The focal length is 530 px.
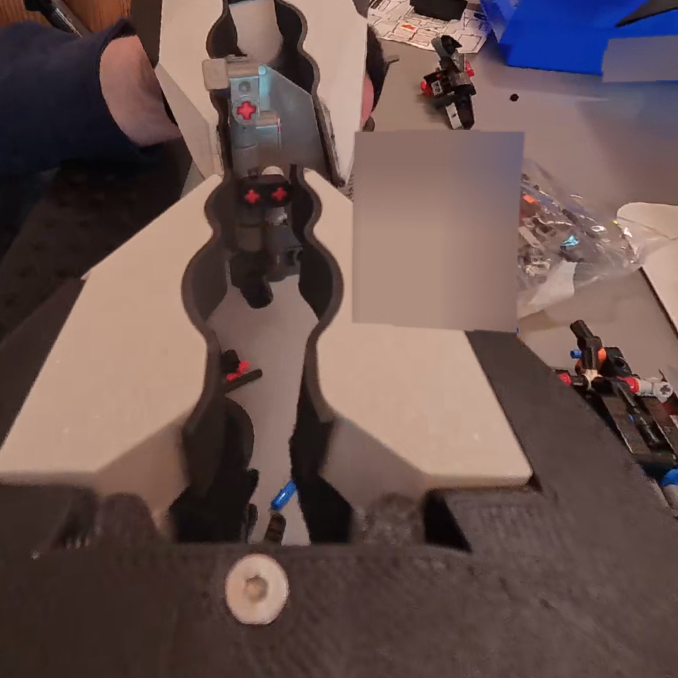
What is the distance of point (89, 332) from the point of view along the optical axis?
79 mm

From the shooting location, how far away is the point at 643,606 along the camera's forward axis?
0.064 m

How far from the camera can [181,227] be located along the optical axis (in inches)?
3.96

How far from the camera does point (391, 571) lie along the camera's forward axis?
5.8 cm

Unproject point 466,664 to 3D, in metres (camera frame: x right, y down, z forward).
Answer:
(0.010, 0.026, 0.054)

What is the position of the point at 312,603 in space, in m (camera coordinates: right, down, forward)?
(-0.004, 0.023, 0.055)

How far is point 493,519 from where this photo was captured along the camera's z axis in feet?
0.223

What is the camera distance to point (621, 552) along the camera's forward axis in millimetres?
68

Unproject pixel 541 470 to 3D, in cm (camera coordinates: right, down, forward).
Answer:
(2.3, 1.4, 7.3)

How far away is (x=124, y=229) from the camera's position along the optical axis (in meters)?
0.317

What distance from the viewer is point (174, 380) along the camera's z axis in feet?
0.246

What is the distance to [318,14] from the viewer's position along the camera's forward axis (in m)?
0.165
